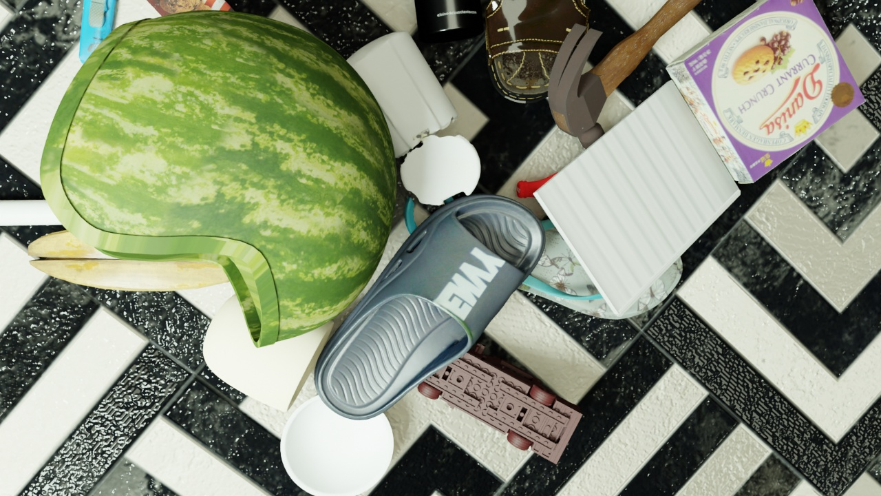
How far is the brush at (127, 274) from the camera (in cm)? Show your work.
Edge pixels: (31, 242), (222, 283)
Physical span across the view: about 18.5 cm
Apparent span = sqrt((222 - 31)^2 + (283 - 242)^2) = 195 px
Focal length: about 630 px
Depth = focal length * physical span / apparent span = 630 * 18.5 / 195 = 59.8 cm
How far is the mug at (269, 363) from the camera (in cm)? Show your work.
Edge pixels: (212, 317), (313, 368)
Physical span across the view: about 10.6 cm
Apparent span = sqrt((313 - 212)^2 + (368 - 317)^2) = 113 px
Depth = focal length * physical span / apparent span = 630 * 10.6 / 113 = 59.1 cm
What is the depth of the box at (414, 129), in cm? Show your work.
Edge pixels: (381, 36), (453, 196)
Physical span across the view: about 16.3 cm
Apparent span = sqrt((453 - 381)^2 + (196 - 36)^2) = 175 px
Depth = focal length * physical span / apparent span = 630 * 16.3 / 175 = 58.7 cm
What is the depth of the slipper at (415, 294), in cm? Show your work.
Edge pixels: (512, 201), (339, 415)
Physical span across the view: about 24.9 cm
Apparent span = sqrt((512 - 339)^2 + (415 - 201)^2) = 275 px
Depth = focal length * physical span / apparent span = 630 * 24.9 / 275 = 57.0 cm
